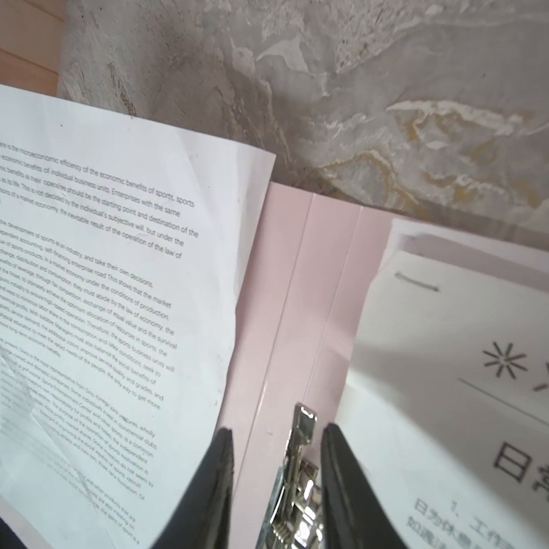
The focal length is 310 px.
Which way must you shift to be aligned with the silver clip @ (296, 457): left or right?
Right.

What is the remaining forward travel for the fingers to reach the silver clip @ (296, 457) (centimeters)? No need to be exact. Say it as you would aloud.
Two centimetres.

